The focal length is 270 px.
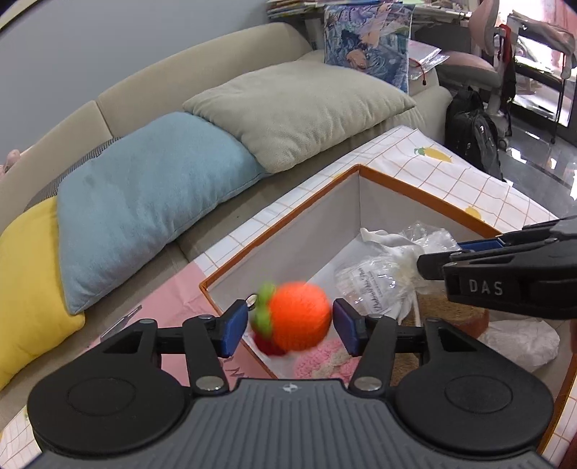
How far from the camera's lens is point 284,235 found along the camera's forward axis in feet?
0.862

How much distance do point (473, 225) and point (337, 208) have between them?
152 millimetres

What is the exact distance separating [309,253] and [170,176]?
269 millimetres

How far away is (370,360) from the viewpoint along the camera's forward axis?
0.230ft

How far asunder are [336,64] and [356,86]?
319mm

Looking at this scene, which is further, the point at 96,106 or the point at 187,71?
the point at 187,71

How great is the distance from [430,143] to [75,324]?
0.771 meters

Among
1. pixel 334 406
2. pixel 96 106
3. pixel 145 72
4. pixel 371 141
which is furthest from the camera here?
pixel 145 72

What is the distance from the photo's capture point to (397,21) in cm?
53.3

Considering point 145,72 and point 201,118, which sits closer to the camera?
point 201,118

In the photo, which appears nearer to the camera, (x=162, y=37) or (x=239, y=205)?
(x=239, y=205)

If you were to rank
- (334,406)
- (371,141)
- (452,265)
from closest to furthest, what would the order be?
(334,406), (452,265), (371,141)

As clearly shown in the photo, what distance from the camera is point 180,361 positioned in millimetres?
293

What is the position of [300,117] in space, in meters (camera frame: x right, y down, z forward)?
(0.020, -0.229, 0.461)

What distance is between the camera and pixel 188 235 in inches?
18.37

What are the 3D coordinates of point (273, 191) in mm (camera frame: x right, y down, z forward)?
(-32, -93, 502)

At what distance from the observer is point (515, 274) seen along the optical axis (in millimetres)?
73

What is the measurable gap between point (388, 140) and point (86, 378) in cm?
59.6

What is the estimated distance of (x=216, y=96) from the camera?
56.2 cm

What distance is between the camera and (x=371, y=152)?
1.610ft

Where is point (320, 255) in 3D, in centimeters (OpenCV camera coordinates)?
(3.7, 1.9, 32.8)

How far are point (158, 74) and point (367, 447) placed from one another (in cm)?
117.8

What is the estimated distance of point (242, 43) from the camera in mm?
947
